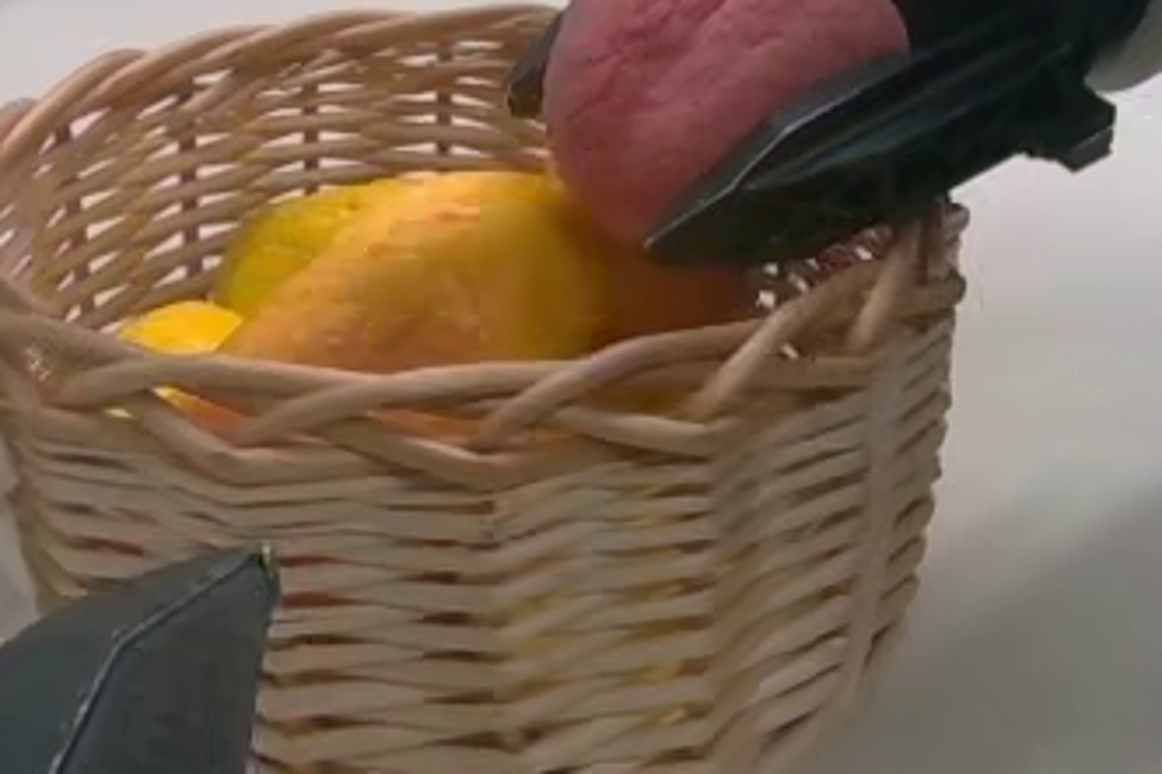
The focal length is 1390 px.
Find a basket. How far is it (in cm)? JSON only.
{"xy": [596, 590], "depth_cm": 20.1}
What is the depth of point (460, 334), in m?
0.234
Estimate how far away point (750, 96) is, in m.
0.217
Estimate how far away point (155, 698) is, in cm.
7.8
